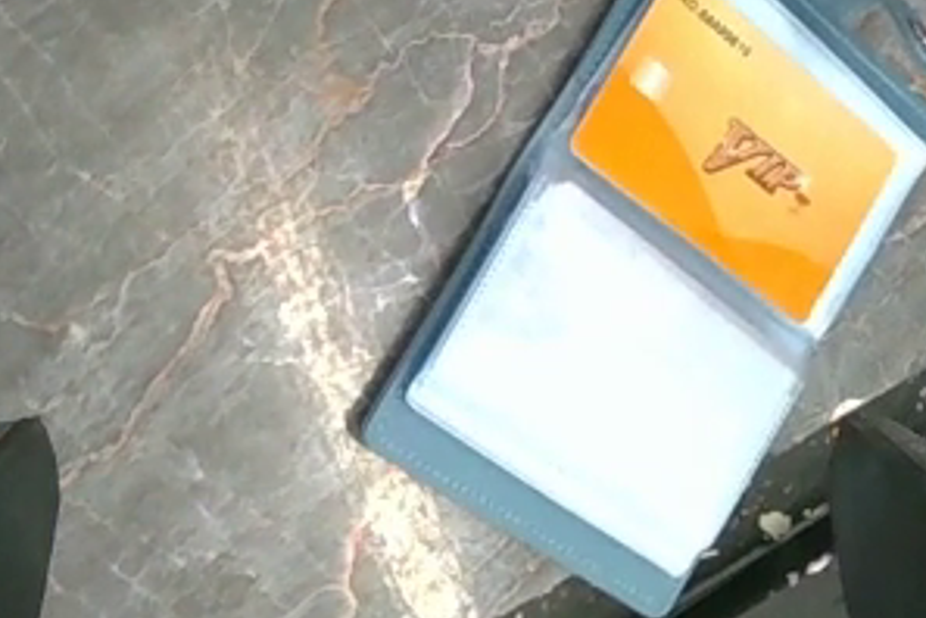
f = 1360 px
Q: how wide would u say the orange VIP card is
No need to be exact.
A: around 5 centimetres
